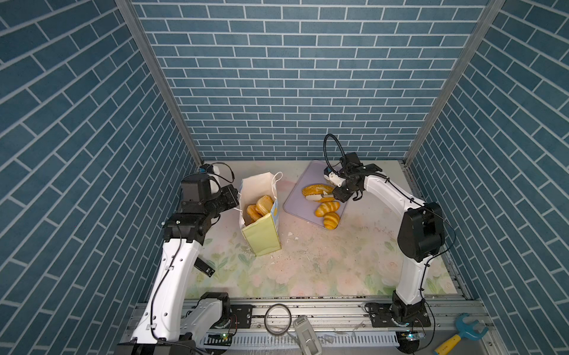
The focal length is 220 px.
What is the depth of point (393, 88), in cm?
95.8
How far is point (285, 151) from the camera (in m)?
1.241
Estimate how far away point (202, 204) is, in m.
0.522
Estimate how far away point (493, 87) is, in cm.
73.4
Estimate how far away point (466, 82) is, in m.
0.856
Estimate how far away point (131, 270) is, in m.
0.750
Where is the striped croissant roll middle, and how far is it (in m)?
(323, 208), 1.003 m
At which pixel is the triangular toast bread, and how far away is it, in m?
(263, 206), 0.823 m
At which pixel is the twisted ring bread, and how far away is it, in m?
(252, 214), 0.834 m
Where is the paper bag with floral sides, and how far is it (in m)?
(258, 199), 0.850 m
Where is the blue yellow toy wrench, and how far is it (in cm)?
(468, 330), 70.5 cm
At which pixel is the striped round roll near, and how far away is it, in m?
(331, 219), 0.951 m
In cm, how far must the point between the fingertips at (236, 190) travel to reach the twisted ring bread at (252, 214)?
14.0
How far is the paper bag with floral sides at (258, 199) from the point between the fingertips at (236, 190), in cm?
13.0
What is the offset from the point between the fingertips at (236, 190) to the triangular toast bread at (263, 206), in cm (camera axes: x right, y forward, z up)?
8.0, 8.4, -6.5
